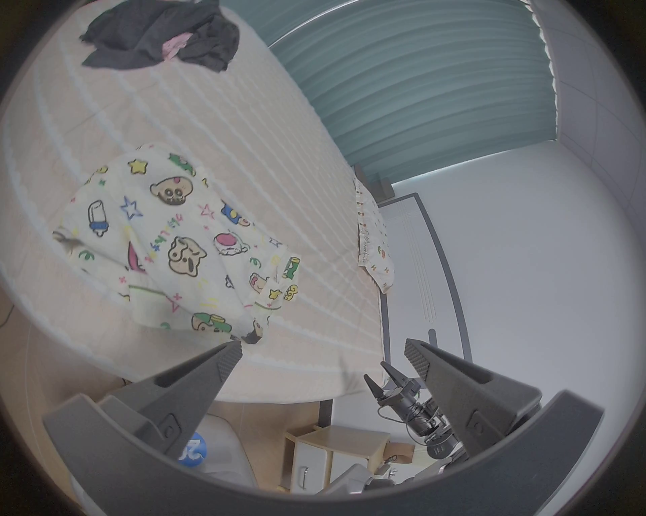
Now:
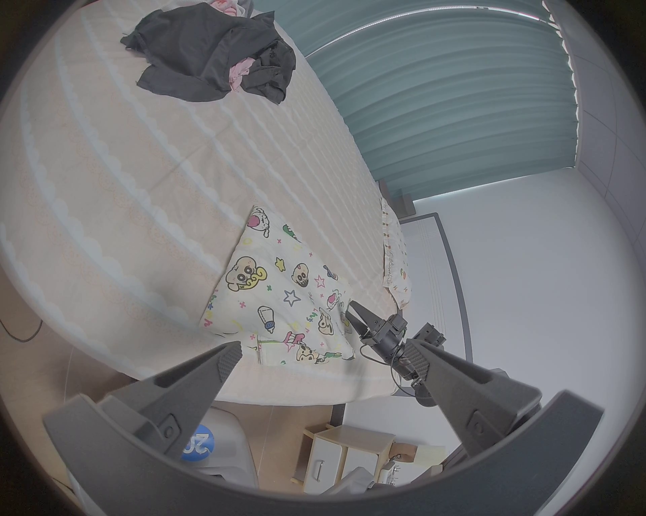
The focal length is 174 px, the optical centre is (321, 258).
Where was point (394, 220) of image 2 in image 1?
[369, 199]
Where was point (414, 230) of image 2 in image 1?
[394, 213]
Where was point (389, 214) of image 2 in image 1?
[364, 194]
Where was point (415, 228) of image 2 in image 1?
[394, 210]
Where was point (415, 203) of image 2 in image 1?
[393, 186]
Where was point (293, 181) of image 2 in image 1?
[223, 133]
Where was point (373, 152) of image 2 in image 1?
[347, 135]
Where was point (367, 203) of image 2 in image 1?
[335, 178]
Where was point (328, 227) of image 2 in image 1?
[270, 185]
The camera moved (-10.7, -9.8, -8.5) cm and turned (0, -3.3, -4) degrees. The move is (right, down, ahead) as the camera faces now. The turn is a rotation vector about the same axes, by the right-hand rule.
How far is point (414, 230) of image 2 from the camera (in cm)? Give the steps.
Same point in image 1: (394, 213)
Lens distortion: too large to triangulate
Depth by eye: about 147.8 cm
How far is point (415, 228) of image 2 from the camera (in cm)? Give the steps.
Same point in image 1: (394, 210)
Lens distortion: too large to triangulate
Depth by eye: about 149.3 cm
